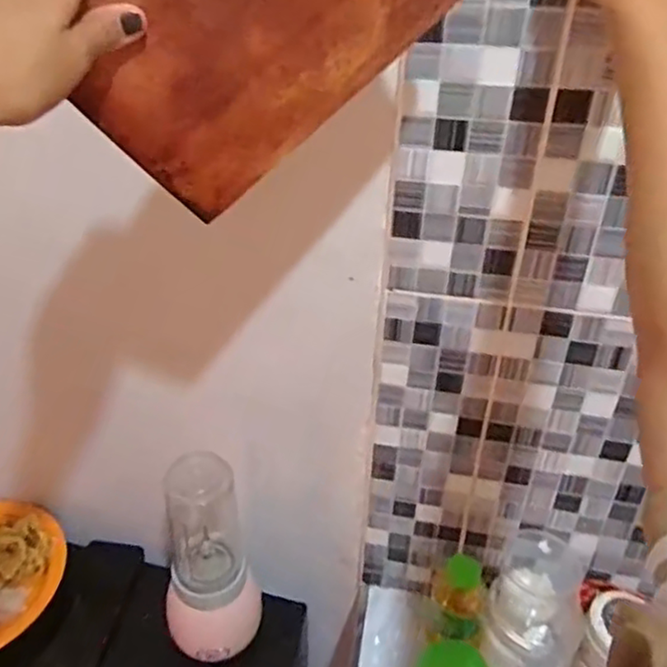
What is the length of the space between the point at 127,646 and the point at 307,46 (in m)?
0.669

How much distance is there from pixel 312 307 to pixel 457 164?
7.27 inches

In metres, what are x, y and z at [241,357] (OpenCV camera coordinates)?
(-0.089, 0.022, 0.632)

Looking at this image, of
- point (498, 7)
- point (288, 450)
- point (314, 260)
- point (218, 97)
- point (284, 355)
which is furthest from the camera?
point (288, 450)

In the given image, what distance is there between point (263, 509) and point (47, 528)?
28.2cm

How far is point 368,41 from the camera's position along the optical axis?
1.191ft

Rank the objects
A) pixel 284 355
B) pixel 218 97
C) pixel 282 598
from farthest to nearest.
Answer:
pixel 282 598 → pixel 284 355 → pixel 218 97

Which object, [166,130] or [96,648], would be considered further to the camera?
[96,648]

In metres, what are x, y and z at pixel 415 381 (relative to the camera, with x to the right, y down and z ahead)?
(0.073, 0.042, 0.602)

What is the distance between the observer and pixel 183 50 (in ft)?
1.093

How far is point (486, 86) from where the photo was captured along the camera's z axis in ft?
1.459

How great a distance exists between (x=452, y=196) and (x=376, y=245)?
0.078m

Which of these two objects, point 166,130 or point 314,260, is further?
point 314,260

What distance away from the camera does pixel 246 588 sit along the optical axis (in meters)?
0.751

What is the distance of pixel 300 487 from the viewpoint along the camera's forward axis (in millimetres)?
725

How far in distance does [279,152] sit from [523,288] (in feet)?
0.800

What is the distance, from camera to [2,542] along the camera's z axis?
792 mm

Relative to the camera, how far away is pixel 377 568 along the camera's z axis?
30.01 inches

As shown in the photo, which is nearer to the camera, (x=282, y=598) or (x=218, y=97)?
(x=218, y=97)

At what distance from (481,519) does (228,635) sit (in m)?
0.297

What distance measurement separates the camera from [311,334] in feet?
1.996

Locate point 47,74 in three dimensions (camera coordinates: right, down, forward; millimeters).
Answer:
(-125, -113, 273)

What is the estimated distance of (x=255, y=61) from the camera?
1.147 ft
